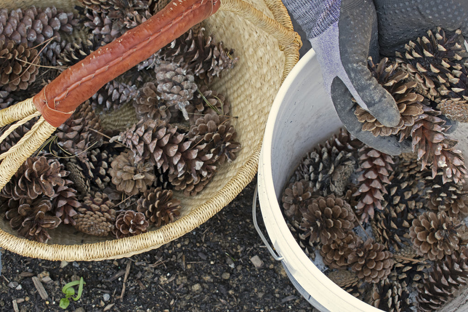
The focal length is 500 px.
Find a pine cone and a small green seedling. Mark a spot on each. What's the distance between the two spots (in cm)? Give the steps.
Pine cone: at (197, 55), depth ~ 52.8 cm
Small green seedling: at (71, 292), depth ~ 53.1 cm
Offset in the image plane ~ 28.4 cm
Depth offset = 53.1 - 52.8 = 0.3 cm
Distance = sqrt(offset in the image plane**2 + depth offset**2) = sqrt(28.4**2 + 0.3**2) = 28.4 cm
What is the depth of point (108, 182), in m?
0.516
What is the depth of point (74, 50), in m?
0.534
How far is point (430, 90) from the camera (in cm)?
41.5
